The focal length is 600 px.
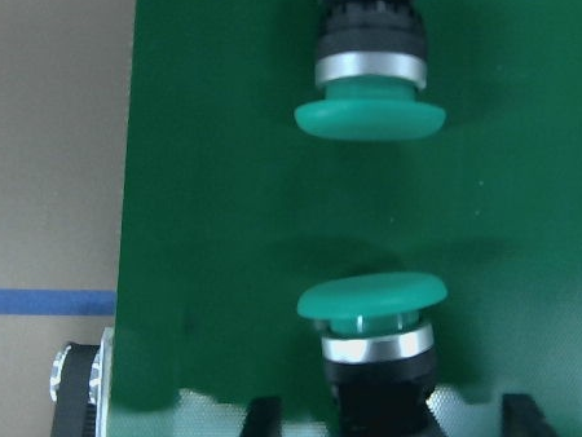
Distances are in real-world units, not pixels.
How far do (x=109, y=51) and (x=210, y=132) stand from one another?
3.86 inches

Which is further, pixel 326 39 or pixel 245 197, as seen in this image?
pixel 245 197

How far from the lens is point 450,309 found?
0.17 meters

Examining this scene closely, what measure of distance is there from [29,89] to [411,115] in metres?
0.17

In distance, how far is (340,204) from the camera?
0.551ft

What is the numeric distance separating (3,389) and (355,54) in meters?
0.20

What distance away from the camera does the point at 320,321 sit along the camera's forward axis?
0.16m

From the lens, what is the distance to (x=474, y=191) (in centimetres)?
16.6

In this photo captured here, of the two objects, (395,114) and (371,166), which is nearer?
(395,114)

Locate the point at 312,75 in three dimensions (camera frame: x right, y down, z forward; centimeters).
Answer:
(0.6, -4.0, 16.7)

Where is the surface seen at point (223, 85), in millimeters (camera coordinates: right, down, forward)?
(-19, -37, 168)

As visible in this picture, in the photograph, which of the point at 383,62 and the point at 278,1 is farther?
the point at 278,1

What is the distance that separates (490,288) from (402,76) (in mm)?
66

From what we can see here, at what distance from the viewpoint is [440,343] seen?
6.58 inches

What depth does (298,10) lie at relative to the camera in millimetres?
167

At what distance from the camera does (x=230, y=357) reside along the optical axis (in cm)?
16.9

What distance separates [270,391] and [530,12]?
130mm

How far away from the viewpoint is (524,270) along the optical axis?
0.17m

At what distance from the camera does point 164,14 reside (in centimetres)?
16.8

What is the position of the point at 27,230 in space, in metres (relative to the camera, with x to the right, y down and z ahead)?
(-0.103, 0.005, 0.244)

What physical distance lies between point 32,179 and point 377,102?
15.8cm
